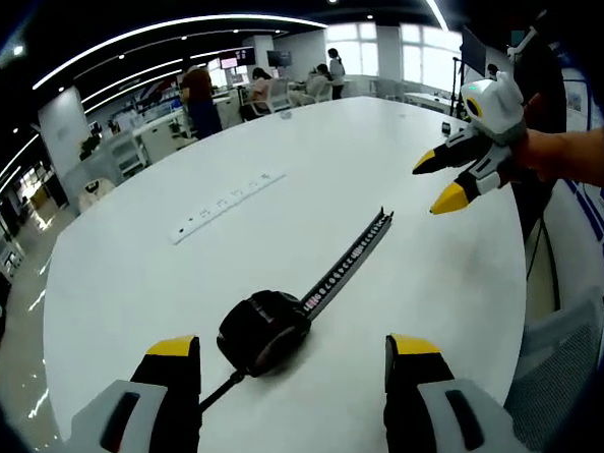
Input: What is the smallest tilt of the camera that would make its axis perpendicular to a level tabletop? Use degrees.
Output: About 48 deg.
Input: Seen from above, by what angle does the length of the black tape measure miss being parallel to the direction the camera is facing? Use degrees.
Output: About 46 deg.
